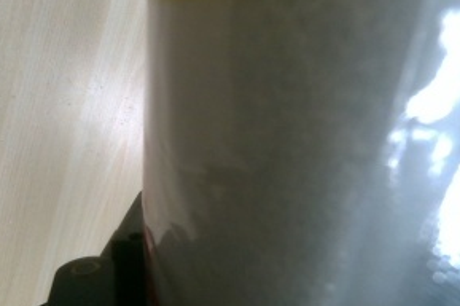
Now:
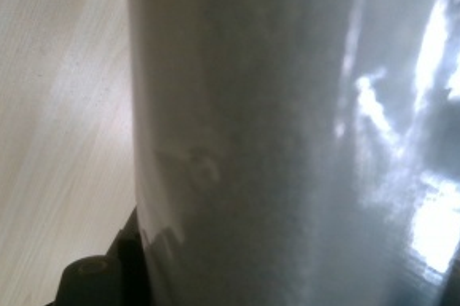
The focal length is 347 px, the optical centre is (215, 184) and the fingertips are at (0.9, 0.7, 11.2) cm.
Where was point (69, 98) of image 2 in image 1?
[97, 121]
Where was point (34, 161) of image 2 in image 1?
[72, 185]
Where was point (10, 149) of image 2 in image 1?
[50, 176]
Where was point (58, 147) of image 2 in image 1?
[91, 168]
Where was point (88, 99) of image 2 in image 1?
[114, 119]
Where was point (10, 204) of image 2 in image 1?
[55, 228]
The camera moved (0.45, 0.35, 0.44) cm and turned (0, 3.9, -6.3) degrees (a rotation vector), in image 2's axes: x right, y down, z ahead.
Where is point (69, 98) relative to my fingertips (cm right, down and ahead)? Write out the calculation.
Match in image 1: (97, 121)
Lens distortion: small
With the camera's turn undone = (97, 121) rotated by (0, -3.9, 6.3) degrees = (78, 105)
Disparity in x = 78 − 69 = 9 px, too small to triangulate
Depth ≈ 22.5 cm
Right of the camera = (x − centre x) × depth / focal length = (69 − 215) × 22.5 / 347 = -9.5 cm
Down from the camera = (y − centre y) × depth / focal length = (98 − 184) × 22.5 / 347 = -5.6 cm
From the fingertips = (right, down, depth) − fingertips = (-9.5, -5.6, 22.5) − (0.9, 0.7, 11.2) = (-10.4, -6.3, 11.3) cm
Would closing now pinch that exact spot? no
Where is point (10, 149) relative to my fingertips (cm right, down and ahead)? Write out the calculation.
Match in image 1: (50, 176)
Lens distortion: small, but there's too little parallax to triangulate reliably
Depth ≈ 19.4 cm
Right of the camera = (x − centre x) × depth / focal length = (10 − 215) × 19.4 / 347 = -11.5 cm
Down from the camera = (y − centre y) × depth / focal length = (149 − 184) × 19.4 / 347 = -2.0 cm
From the fingertips = (right, down, depth) − fingertips = (-11.5, -2.0, 19.4) − (0.9, 0.7, 11.2) = (-12.4, -2.7, 8.2) cm
Would closing now pinch that exact spot? no
